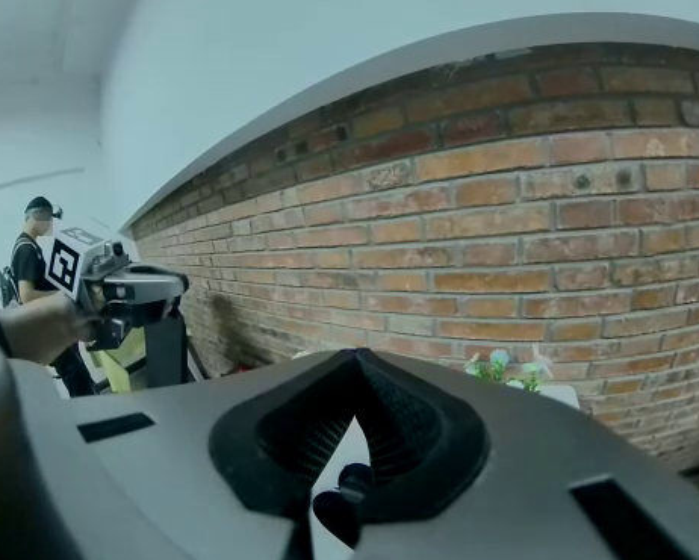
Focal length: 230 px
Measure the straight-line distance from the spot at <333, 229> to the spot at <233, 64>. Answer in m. 0.46 m
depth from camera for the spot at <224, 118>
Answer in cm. 41 cm
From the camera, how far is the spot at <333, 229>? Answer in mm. 551 mm
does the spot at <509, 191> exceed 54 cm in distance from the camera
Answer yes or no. no
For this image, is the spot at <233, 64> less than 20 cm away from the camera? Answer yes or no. no
